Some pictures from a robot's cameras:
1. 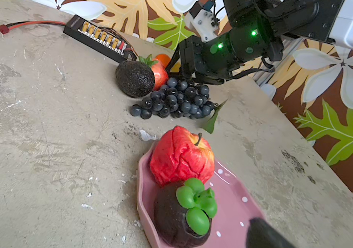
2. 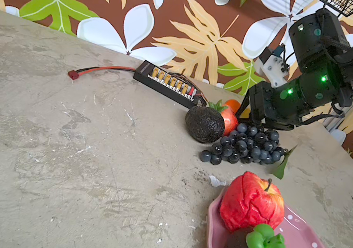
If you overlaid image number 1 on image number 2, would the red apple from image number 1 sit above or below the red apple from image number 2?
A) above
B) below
A
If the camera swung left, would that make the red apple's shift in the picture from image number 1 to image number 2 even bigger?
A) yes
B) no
A
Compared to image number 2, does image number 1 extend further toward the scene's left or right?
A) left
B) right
B
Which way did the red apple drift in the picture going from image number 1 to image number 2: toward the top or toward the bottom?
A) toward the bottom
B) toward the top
A
